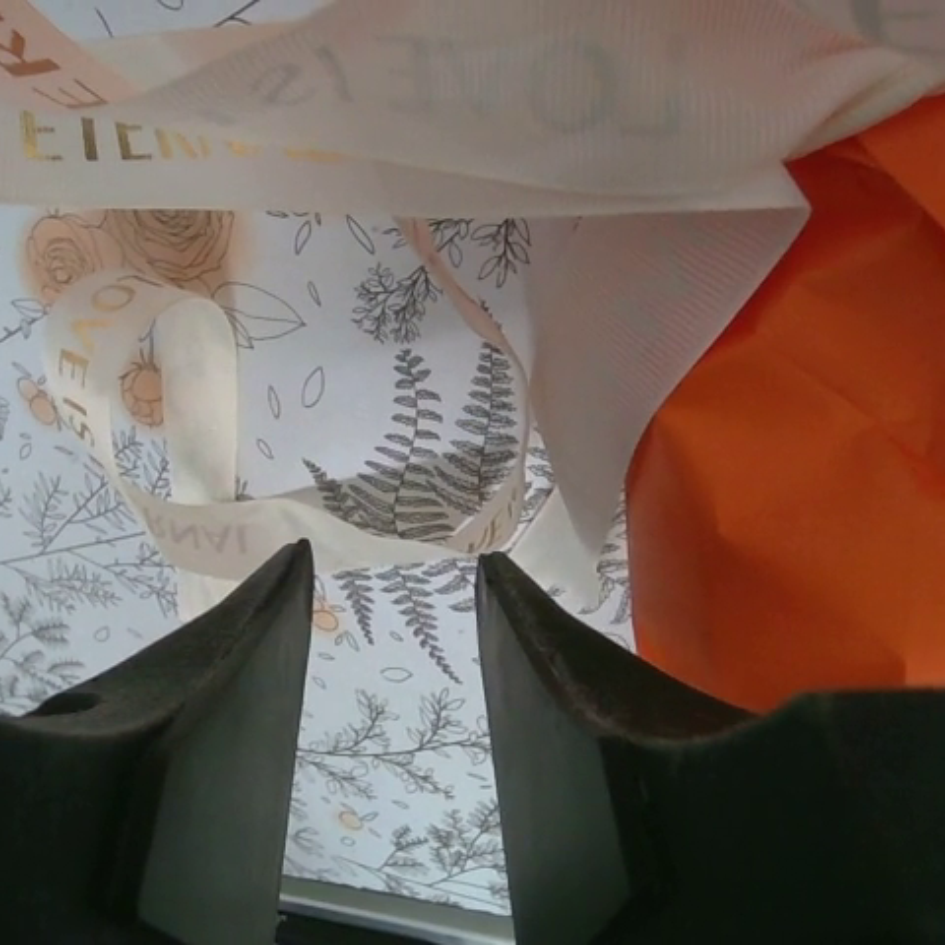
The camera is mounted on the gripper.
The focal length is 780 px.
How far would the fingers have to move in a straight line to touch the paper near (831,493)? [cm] 7.9 cm.
